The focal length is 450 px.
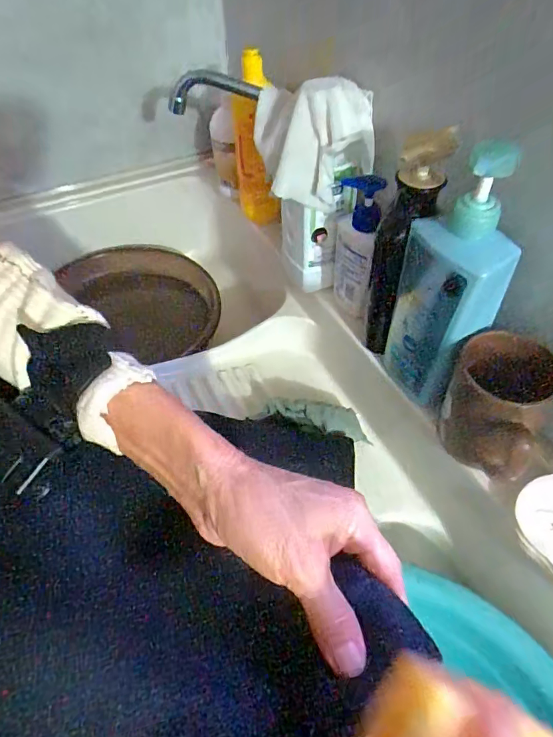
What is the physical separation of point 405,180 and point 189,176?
22.03 inches

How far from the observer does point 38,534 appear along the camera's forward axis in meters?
0.272

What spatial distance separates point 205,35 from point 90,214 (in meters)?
0.366

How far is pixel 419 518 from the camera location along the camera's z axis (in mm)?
527

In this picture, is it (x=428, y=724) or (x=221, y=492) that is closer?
(x=428, y=724)

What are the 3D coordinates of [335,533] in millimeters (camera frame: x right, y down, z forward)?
(30, 82, 226)

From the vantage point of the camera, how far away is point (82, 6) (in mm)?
633

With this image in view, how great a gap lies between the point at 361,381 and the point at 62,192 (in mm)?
620

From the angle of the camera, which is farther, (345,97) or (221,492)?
(345,97)

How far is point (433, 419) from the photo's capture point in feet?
1.499

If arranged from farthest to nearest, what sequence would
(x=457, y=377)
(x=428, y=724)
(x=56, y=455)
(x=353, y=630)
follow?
(x=457, y=377), (x=56, y=455), (x=353, y=630), (x=428, y=724)

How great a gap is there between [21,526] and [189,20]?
0.810m

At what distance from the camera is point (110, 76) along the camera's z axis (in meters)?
0.766

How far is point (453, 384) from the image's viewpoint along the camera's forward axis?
427 millimetres

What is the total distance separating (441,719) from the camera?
0.496 ft

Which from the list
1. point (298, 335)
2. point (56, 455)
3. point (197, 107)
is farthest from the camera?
point (197, 107)

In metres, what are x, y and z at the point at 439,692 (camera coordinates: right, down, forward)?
(0.056, 0.111, 0.156)

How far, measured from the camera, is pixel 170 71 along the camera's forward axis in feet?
2.715

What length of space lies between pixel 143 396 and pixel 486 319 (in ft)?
1.022

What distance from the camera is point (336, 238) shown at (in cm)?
55.1

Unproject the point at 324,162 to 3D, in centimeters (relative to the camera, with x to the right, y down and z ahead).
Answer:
(5.0, -21.5, 47.3)

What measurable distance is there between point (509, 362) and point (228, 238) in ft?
2.051

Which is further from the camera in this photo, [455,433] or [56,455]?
[455,433]
